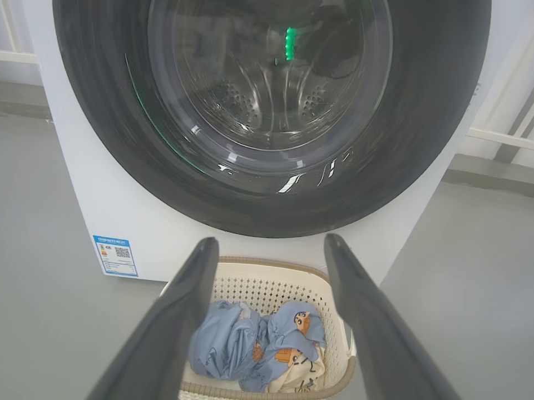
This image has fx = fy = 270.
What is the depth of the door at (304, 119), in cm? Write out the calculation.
Actual size ≈ 48.1 cm
Edges: (87, 119), (460, 119)
Apparent size = 460 - 87 = 373 px
Depth = focal length × actual size / apparent size = 270 × 48.1 / 373 = 34.8 cm
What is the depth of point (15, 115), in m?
1.148
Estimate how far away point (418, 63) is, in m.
0.313
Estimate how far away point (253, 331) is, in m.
0.449
